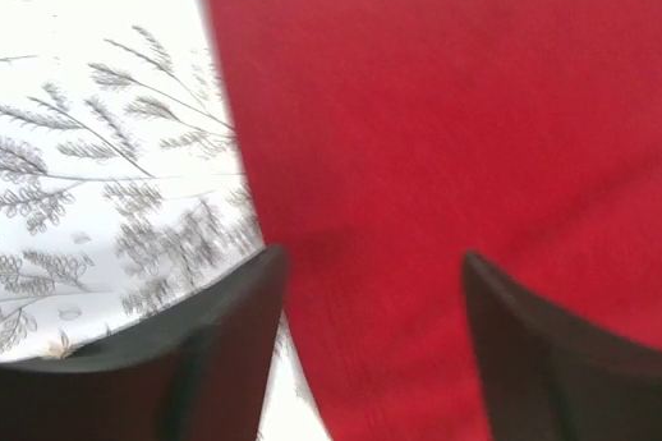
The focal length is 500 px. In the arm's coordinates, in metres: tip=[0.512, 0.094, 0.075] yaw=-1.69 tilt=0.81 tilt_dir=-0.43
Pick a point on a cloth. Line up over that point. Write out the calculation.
Cloth: at (547, 85)
Going straight down, the gripper lands at: (332, 229)
Error right in the picture ~ 0.093 m
Error up in the picture ~ 0.058 m
Picture right, in the arm's axes = (cos(yaw), sin(yaw)) = (cos(-1.69), sin(-1.69)) = (-0.119, -0.993)
Picture up, in the arm's axes = (-sin(yaw), cos(yaw)) = (0.993, -0.119)
Move = error right * picture right + error up * picture up = 0.093 * (-0.119, -0.993) + 0.058 * (0.993, -0.119) = (0.047, -0.099) m
Goal = tip + move = (0.512, 0.094) + (0.047, -0.099) = (0.559, -0.005) m
Length of the move = sqrt(0.047**2 + (-0.099)**2) = 0.110 m
Already lined up (within 0.02 m)? 0.110 >= 0.02, so no
